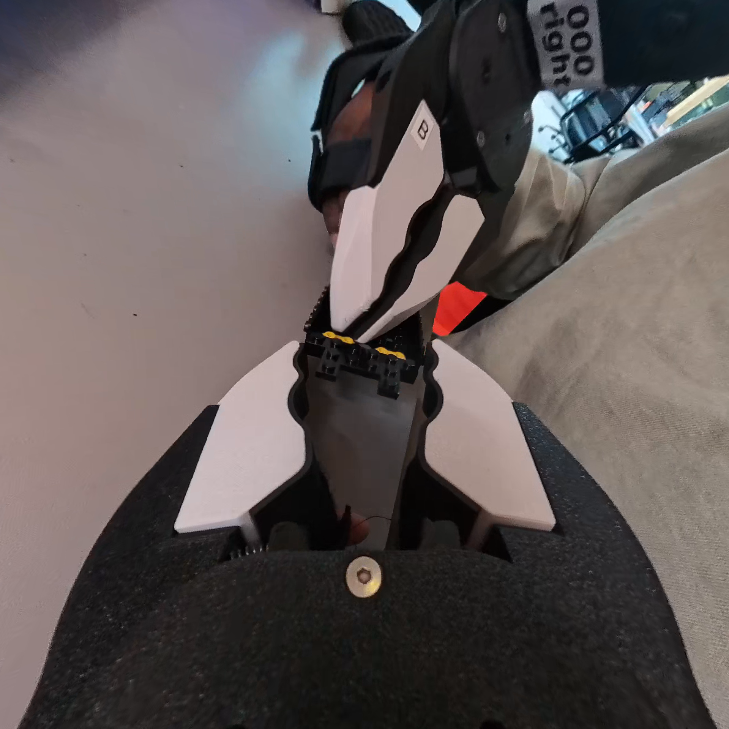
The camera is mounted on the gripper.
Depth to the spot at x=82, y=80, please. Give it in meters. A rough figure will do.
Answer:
0.14 meters
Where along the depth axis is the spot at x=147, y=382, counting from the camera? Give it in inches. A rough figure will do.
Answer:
5 inches
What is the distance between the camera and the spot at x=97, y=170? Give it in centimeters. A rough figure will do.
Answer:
13 centimeters
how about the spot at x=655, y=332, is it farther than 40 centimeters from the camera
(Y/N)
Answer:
N
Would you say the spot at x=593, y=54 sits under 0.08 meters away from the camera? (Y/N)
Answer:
N
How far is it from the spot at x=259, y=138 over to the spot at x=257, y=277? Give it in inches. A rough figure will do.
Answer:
4 inches
